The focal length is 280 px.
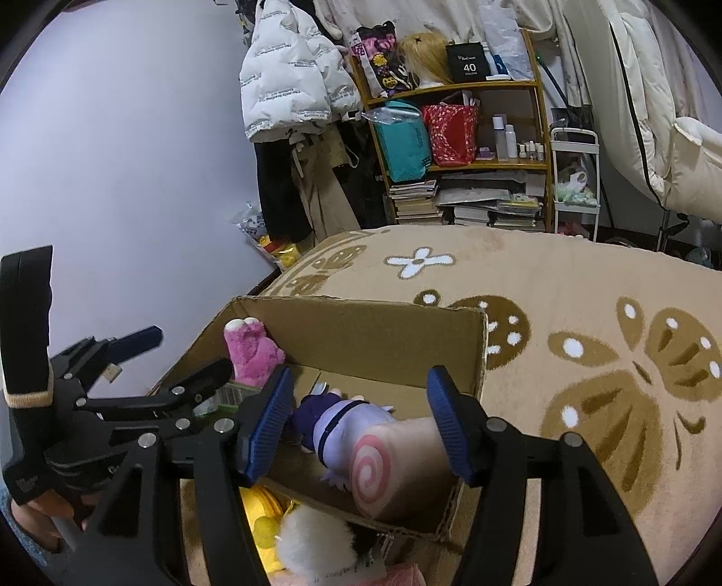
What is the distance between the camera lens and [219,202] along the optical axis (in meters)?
1.07

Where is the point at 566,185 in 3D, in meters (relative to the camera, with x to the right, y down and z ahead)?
(0.764, -0.422, 0.759)

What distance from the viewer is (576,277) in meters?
0.31

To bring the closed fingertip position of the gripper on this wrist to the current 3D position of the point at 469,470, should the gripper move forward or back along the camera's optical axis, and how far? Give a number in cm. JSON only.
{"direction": "back", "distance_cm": 6.8}

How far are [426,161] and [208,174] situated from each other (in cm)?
92.0

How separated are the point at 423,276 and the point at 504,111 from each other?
103.5 centimetres

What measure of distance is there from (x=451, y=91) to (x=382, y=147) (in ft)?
1.21

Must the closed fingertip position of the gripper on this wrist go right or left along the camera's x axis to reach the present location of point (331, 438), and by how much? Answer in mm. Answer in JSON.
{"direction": "left", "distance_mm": 23}

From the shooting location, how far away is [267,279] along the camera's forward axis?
1.38 meters

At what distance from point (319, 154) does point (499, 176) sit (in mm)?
735

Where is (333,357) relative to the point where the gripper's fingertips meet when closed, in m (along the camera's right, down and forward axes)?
(-0.028, 0.023, 0.149)

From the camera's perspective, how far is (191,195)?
955mm

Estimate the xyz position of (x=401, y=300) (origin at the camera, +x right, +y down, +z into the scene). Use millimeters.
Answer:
(56, 2, 370)

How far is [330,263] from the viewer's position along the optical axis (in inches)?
21.71

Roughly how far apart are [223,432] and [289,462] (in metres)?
0.20

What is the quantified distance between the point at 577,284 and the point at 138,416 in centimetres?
46.7

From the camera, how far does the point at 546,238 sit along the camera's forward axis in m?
0.41

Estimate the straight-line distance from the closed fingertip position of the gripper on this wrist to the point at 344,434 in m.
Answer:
0.09

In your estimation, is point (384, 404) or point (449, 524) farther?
point (384, 404)

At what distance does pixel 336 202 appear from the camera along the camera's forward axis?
3.720ft

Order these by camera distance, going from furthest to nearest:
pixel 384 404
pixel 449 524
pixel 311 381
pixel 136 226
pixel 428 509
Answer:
1. pixel 136 226
2. pixel 311 381
3. pixel 384 404
4. pixel 428 509
5. pixel 449 524

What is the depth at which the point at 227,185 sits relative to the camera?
1078 mm

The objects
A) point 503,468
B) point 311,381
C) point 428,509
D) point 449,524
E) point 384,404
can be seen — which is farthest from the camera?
point 311,381

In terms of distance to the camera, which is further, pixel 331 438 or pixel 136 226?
pixel 136 226

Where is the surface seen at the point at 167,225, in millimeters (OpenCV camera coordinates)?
(-778, -297, 898)

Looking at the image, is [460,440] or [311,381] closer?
[460,440]

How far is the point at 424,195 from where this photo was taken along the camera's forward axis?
1.06m
